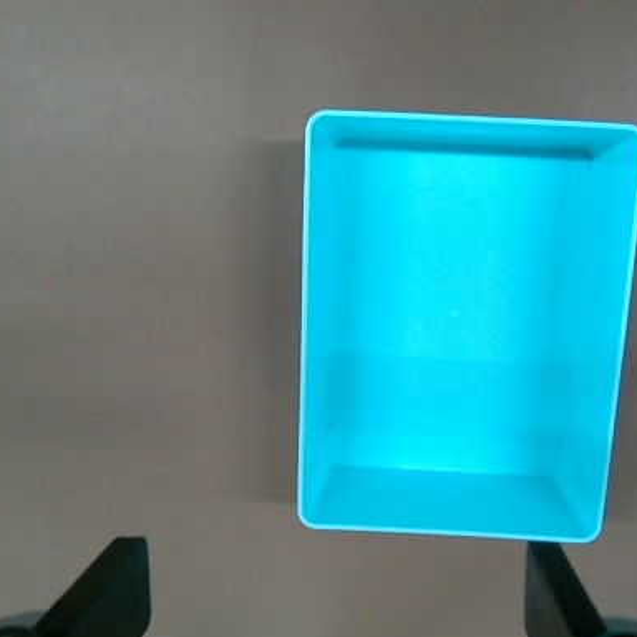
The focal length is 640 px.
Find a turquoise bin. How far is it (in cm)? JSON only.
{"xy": [475, 121], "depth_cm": 43.4}
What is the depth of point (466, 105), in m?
0.533
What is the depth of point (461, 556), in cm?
59.8
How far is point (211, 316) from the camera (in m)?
0.569
